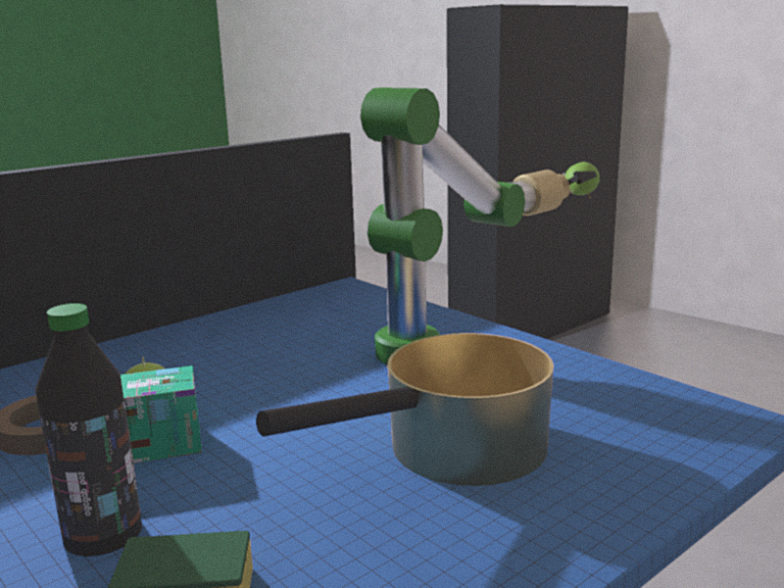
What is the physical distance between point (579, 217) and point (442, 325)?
5.853ft

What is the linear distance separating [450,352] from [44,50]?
3.76 m

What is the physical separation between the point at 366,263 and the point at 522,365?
3082 mm

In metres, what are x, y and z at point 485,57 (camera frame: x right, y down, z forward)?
(0.289, -0.732, 2.430)

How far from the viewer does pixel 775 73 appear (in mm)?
2658

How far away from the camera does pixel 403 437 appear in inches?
31.07

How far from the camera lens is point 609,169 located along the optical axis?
2.90 m

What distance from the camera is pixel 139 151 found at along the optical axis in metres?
4.41

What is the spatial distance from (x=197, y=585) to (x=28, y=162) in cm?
389.5

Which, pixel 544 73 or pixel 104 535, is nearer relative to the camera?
pixel 104 535

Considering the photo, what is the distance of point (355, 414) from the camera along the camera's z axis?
703 millimetres

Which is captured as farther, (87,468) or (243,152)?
(243,152)

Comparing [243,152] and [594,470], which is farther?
[243,152]

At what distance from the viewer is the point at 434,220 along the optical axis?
1.01 meters

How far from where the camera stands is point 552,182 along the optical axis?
1.30m

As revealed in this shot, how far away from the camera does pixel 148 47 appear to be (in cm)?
433.2

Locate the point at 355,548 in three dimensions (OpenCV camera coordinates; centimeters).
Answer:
(-3.2, 21.8, 67.4)

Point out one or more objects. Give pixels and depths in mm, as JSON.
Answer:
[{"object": "bottle", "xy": [86, 439], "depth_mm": 641}, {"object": "sponge", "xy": [185, 562], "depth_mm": 603}]
